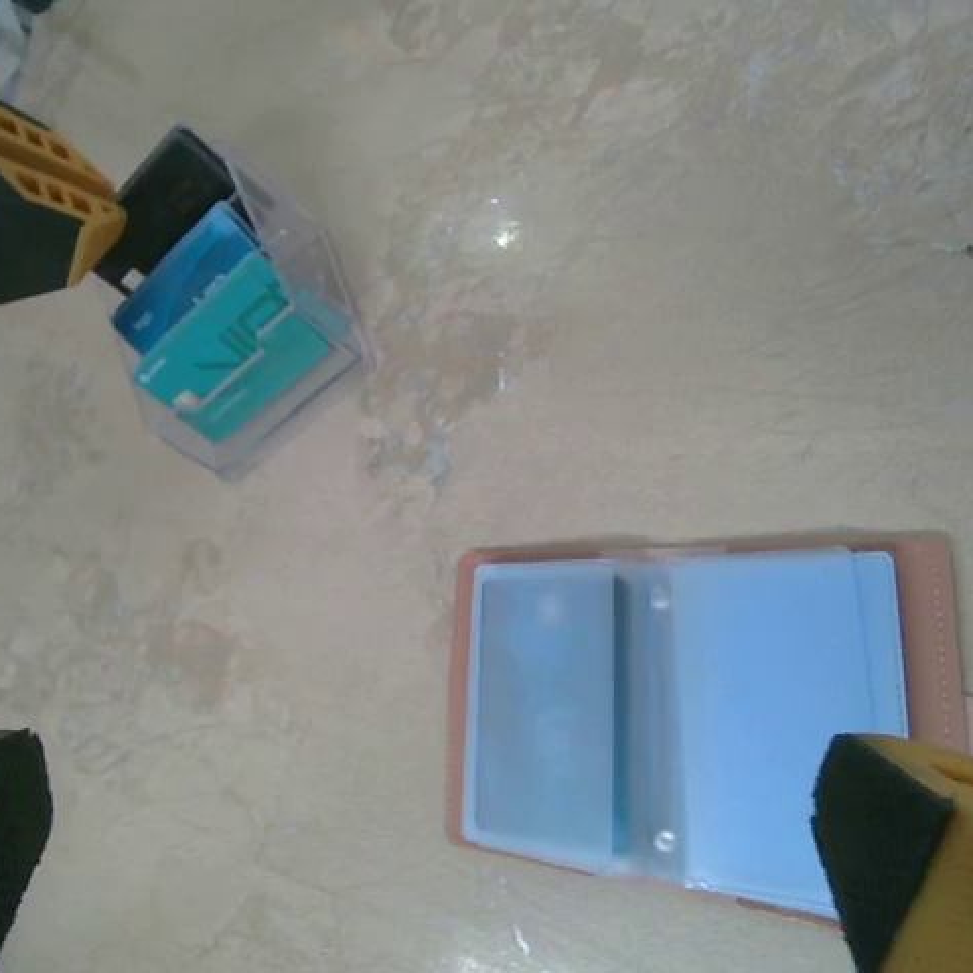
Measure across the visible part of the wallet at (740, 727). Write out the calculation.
Real size ≈ 16.2 cm
Edges: (451, 727), (963, 727)
Apparent size = 963 - 451 = 512 px
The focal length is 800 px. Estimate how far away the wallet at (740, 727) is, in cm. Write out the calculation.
Depth = focal length × real size / apparent size = 800 × 16.2 / 512 = 25.3 cm
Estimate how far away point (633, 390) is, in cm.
28.5
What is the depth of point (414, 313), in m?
0.36
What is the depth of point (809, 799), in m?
0.22
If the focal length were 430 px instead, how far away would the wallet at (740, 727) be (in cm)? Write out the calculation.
Depth = focal length × real size / apparent size = 430 × 16.2 / 512 = 13.6 cm
